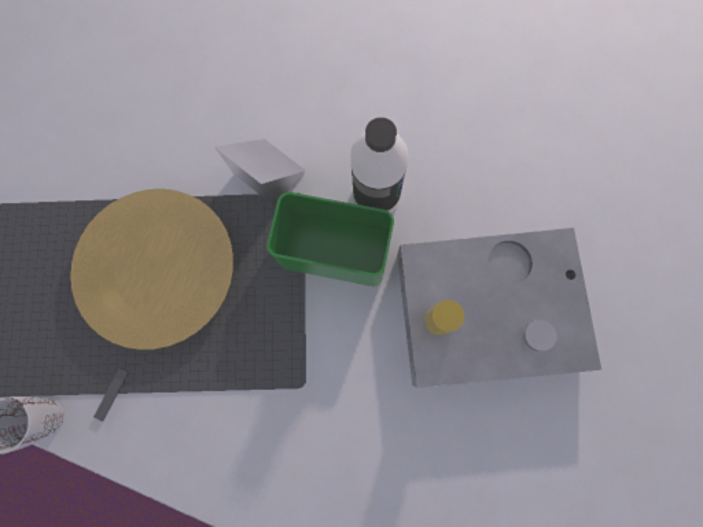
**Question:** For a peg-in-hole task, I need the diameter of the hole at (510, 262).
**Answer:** approx. 0.050m

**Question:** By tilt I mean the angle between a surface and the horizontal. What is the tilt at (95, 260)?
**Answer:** approx. 29°

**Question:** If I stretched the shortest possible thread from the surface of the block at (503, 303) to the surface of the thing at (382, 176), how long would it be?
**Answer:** approx. 0.054m

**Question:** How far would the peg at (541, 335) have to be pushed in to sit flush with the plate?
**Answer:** approx. 0.009m

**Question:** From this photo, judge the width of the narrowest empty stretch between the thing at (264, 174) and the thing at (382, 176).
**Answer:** approx. 0.067m

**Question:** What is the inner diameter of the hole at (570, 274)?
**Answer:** approx. 0.012m

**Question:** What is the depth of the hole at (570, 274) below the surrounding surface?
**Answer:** approx. 0.015m

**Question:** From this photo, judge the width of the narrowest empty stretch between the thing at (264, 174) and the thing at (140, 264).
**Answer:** approx. 0.055m

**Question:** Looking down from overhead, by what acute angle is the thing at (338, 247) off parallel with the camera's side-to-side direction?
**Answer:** approx. 12°

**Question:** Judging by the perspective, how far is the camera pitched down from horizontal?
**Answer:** approx. 78°

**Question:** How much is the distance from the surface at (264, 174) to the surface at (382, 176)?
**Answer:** approx. 0.151m

